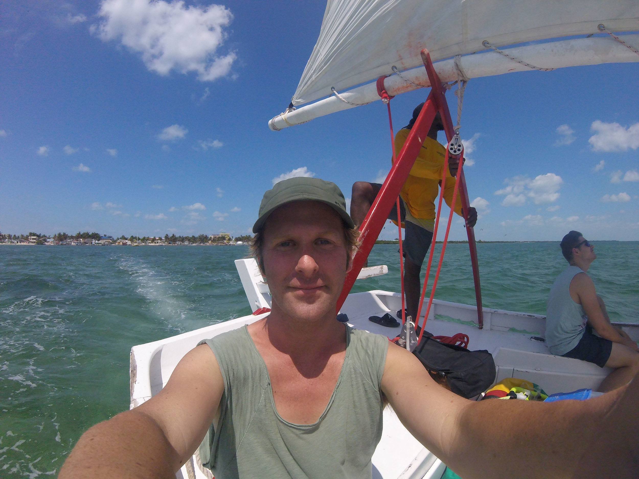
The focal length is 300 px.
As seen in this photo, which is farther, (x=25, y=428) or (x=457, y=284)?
(x=457, y=284)

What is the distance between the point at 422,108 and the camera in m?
2.42

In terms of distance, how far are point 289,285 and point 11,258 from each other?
36.1 m

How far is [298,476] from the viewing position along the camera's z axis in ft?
3.15

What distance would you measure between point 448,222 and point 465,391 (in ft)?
4.05

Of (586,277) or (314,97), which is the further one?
(314,97)

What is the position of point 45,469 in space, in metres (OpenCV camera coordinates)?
(-2.11, 1.77, 2.33)

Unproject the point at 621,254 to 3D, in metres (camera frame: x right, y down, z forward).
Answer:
(33.81, 1.69, 33.97)

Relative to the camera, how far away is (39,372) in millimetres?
3828

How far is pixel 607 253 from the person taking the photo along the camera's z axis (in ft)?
118

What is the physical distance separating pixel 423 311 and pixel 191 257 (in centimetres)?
3334

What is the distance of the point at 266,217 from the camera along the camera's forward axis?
112 cm

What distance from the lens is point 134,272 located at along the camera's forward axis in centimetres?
1470

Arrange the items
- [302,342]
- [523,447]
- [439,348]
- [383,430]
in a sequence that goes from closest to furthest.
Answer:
[523,447] → [302,342] → [383,430] → [439,348]

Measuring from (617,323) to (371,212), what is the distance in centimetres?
356

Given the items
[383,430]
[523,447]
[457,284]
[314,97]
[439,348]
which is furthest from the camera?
[457,284]

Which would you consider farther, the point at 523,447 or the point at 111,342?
the point at 111,342

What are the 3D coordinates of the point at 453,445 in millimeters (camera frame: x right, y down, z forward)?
(377, 578, 852)

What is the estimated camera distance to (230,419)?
100 cm

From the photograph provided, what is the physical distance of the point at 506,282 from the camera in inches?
415

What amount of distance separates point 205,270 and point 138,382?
14.8m

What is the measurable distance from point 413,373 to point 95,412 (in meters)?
3.51

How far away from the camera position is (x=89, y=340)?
5004mm
